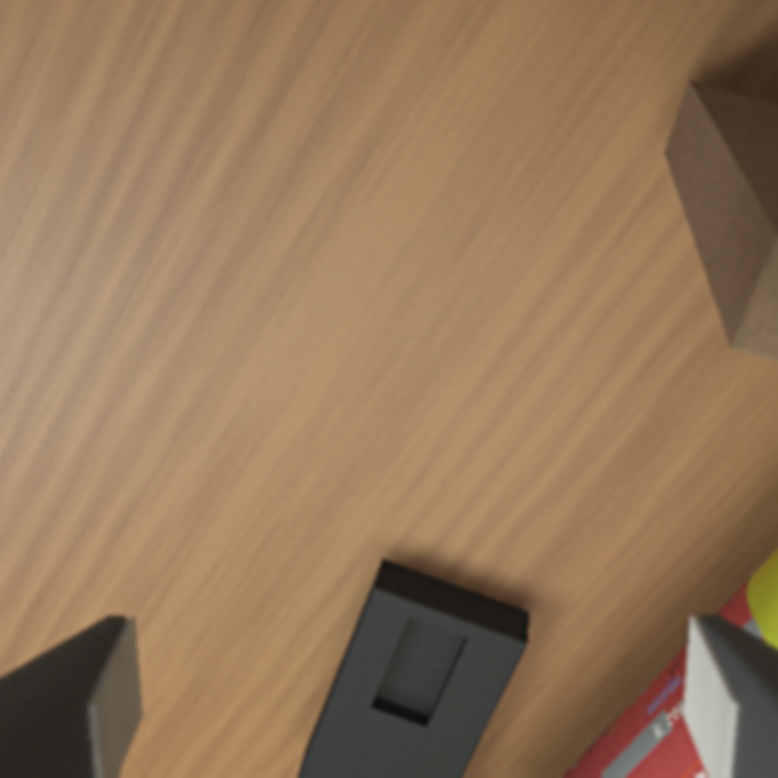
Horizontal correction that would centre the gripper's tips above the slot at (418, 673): 12.3 cm
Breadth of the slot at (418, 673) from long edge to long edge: 1.8 cm
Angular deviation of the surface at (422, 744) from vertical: 90 deg
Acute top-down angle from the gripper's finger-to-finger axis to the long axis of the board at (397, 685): 71 deg
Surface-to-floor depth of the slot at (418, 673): 0.6 cm
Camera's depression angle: 64 deg
